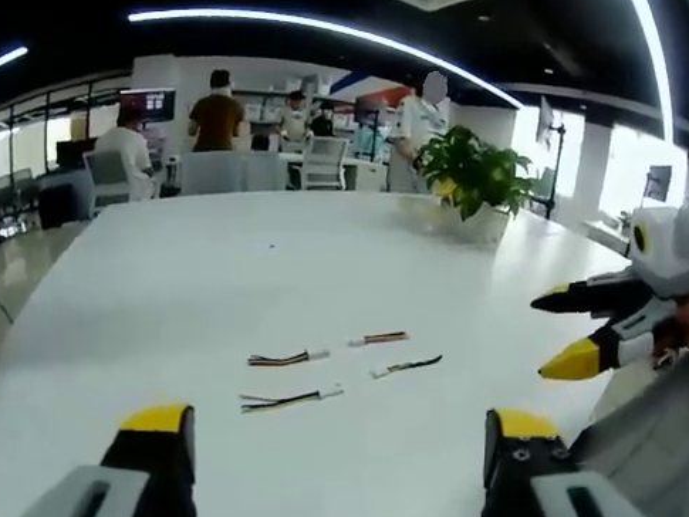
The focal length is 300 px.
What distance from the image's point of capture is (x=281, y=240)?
65.9 centimetres

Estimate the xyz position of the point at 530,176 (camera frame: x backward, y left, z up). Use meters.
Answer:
(-0.686, -0.508, 0.229)

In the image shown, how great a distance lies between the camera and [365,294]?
47.2cm

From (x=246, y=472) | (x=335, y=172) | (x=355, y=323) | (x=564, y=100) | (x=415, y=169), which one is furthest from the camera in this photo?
(x=564, y=100)

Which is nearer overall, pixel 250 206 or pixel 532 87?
pixel 250 206

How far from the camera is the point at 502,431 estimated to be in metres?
0.08

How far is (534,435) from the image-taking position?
73 mm

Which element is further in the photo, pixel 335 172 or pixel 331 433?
pixel 335 172

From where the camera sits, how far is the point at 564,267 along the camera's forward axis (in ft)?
2.45

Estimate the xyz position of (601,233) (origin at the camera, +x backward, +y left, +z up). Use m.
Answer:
(-2.205, -2.612, 0.290)

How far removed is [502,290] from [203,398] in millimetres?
548

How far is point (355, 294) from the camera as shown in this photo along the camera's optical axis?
0.47 metres

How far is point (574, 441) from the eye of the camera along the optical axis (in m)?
0.20

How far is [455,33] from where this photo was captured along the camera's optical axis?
132.79 inches

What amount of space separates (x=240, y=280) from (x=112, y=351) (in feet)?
0.79

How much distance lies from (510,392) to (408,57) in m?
6.20

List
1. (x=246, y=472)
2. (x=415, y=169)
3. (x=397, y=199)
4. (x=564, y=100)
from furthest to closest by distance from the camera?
(x=564, y=100), (x=415, y=169), (x=397, y=199), (x=246, y=472)

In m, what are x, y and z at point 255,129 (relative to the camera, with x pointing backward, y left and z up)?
(-4.970, 1.636, 2.364)

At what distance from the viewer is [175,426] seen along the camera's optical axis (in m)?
0.08

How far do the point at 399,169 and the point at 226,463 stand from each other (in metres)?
1.82

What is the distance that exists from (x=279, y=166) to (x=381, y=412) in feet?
4.34

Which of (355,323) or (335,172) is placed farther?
(335,172)

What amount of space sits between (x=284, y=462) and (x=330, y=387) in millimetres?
99
